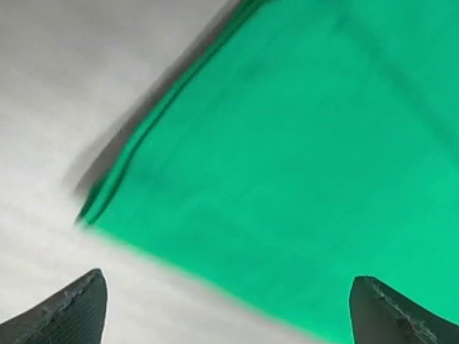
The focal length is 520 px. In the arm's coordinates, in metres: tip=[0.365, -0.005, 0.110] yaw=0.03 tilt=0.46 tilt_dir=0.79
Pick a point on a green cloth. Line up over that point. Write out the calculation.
Green cloth: at (421, 109)
Going straight down, the gripper lands at: (159, 148)
Gap right in the picture: about 0.135 m
Gap up in the picture: about 0.002 m
Picture right, in the arm's axes = (cos(yaw), sin(yaw)) = (cos(0.03), sin(0.03)) = (1.000, 0.030)
Picture up, in the arm's axes = (-sin(yaw), cos(yaw)) = (-0.030, 1.000)
Move = gap right * picture right + gap up * picture up = 0.135 * (1.000, 0.030) + 0.002 * (-0.030, 1.000) = (0.135, 0.006) m
New position = tip + move = (0.365, -0.005) + (0.135, 0.006) = (0.500, 0.001) m
Distance to move = sqrt(0.135^2 + 0.006^2) = 0.135 m
Already lined up (within 0.02 m)? 0.135 >= 0.02, so no
